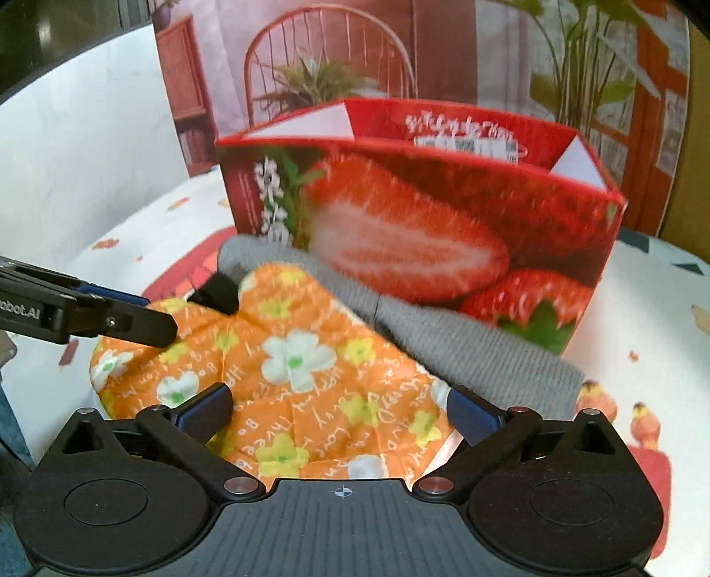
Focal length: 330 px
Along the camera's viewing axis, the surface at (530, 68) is 14.2 inches out.
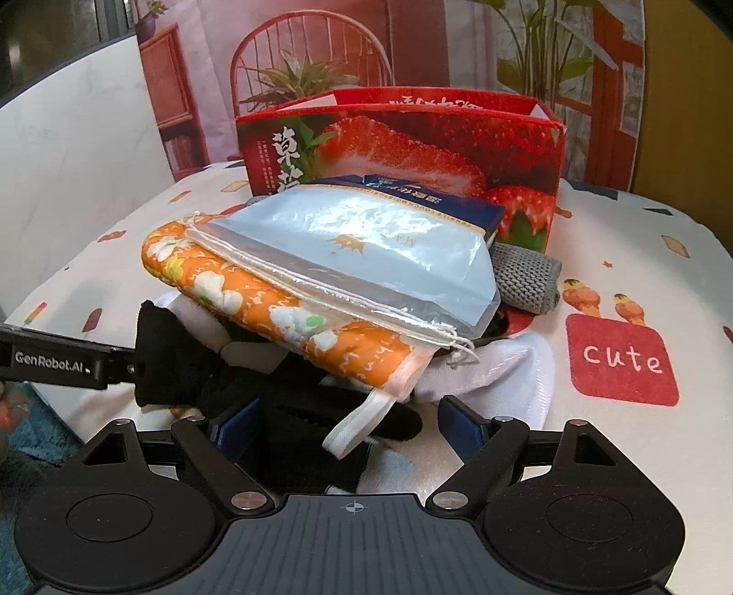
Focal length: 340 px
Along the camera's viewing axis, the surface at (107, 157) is 34.5 inches out.
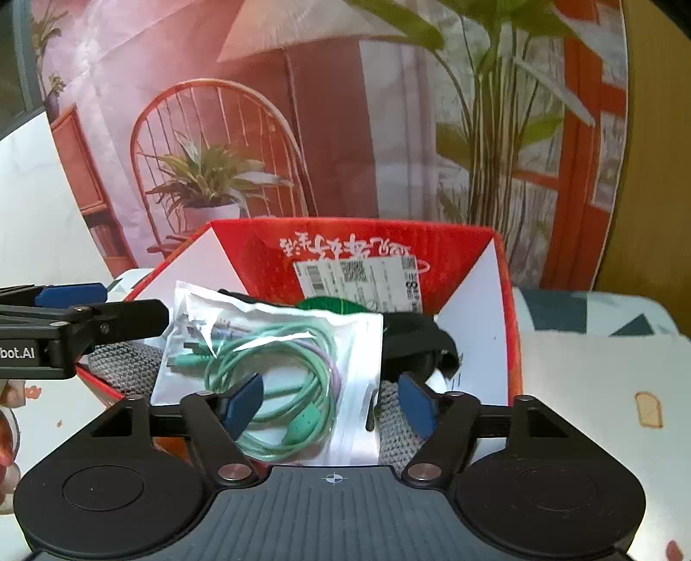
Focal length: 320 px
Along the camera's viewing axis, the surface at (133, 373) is 7.2 inches out.
